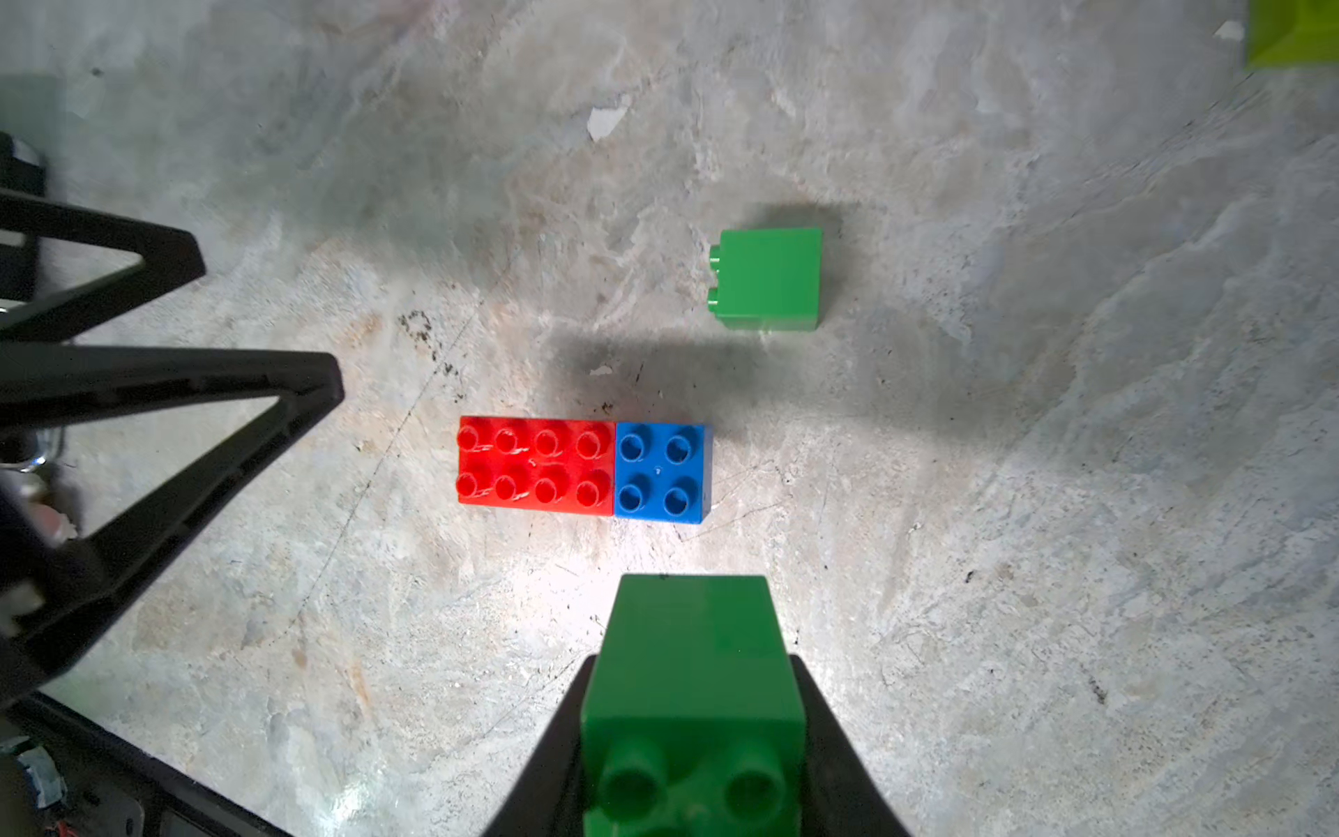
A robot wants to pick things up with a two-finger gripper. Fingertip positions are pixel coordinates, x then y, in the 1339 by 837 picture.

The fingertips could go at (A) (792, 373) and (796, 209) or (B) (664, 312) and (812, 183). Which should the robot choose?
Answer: A

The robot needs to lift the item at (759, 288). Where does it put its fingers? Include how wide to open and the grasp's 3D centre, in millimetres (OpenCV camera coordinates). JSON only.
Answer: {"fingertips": [[763, 357], [766, 225]], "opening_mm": 54, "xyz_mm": [36, -50, 206]}

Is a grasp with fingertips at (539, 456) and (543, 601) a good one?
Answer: No

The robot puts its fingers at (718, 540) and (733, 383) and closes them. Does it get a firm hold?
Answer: No

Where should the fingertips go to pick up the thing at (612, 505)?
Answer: [[599, 530], [602, 393]]

